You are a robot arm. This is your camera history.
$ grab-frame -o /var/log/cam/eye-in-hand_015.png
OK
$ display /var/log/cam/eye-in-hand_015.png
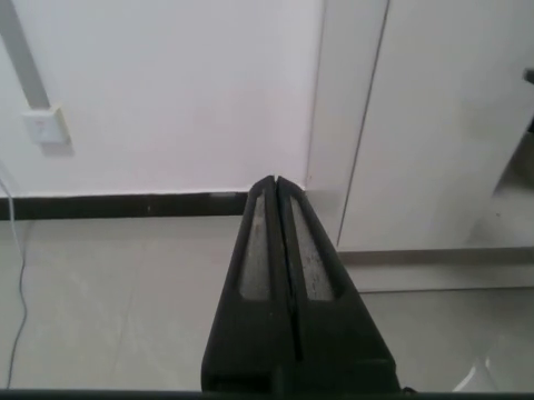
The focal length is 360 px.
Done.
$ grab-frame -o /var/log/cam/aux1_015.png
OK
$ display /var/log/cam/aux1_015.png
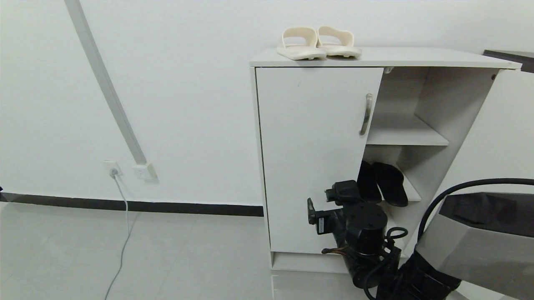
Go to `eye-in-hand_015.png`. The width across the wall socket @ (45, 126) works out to 6.7 cm.
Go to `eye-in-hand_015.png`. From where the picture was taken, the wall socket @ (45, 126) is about 65.1 cm away.
